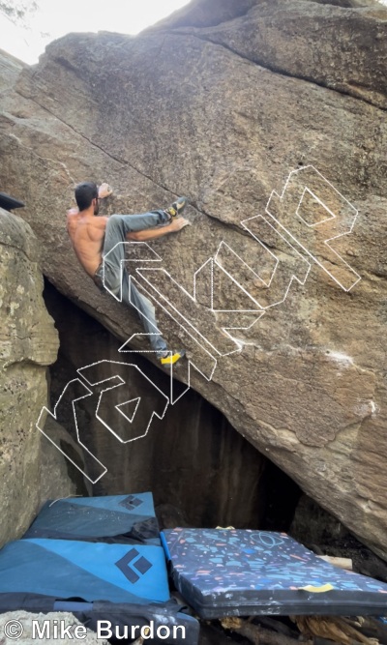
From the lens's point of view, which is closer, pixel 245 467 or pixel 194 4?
pixel 194 4

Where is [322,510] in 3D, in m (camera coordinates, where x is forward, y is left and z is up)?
(5.00, -1.44, -2.10)

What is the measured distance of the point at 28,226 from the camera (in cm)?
385

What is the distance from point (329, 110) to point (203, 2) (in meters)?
1.79

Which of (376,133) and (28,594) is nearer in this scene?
(28,594)

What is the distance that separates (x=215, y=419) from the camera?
17.8 ft

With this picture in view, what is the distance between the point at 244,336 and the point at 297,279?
25.2 inches

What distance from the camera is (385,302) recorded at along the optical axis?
3.55 metres

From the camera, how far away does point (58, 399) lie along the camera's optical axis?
5.02 m

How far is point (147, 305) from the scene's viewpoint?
3.96m

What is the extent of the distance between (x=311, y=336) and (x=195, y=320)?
0.98 m

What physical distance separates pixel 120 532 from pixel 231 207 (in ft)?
8.98

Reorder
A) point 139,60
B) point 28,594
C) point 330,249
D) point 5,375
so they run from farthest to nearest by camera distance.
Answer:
point 139,60 → point 330,249 → point 5,375 → point 28,594

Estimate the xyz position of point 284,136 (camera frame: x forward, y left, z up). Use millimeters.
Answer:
(3830, -782, 1589)

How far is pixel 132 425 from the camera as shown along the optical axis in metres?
5.21

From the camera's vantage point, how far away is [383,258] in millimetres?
3555

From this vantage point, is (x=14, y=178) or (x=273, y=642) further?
(x=14, y=178)

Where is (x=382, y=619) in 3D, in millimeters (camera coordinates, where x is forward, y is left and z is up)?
(2684, -1134, -1780)

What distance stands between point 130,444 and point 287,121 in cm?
379

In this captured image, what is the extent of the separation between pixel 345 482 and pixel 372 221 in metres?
2.09

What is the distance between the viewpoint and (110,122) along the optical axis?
447 centimetres

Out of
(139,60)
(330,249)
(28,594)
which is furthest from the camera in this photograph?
(139,60)

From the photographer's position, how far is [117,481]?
16.8ft
